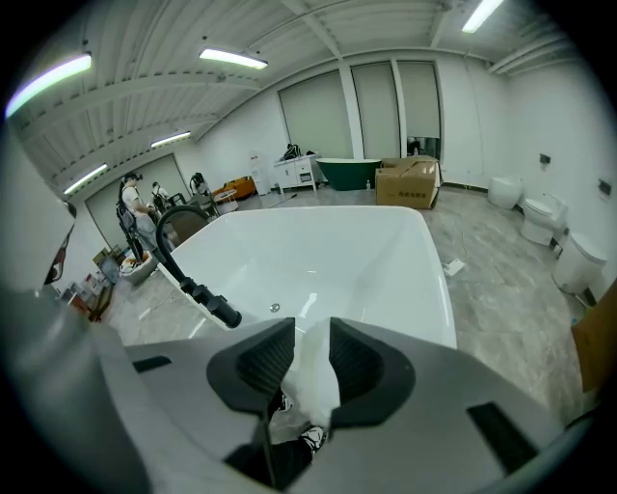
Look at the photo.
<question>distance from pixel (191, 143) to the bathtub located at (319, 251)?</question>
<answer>Straight line: 701.9 cm.</answer>
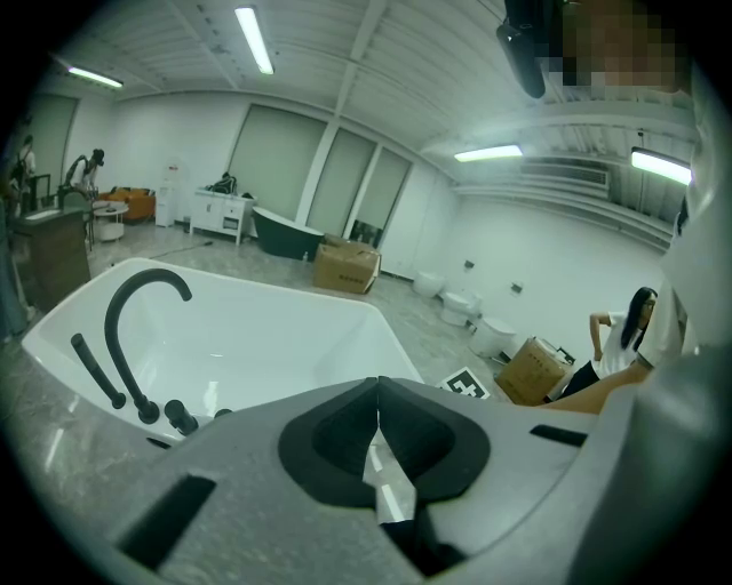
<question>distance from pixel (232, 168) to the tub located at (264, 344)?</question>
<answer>Straight line: 365.4 cm.</answer>
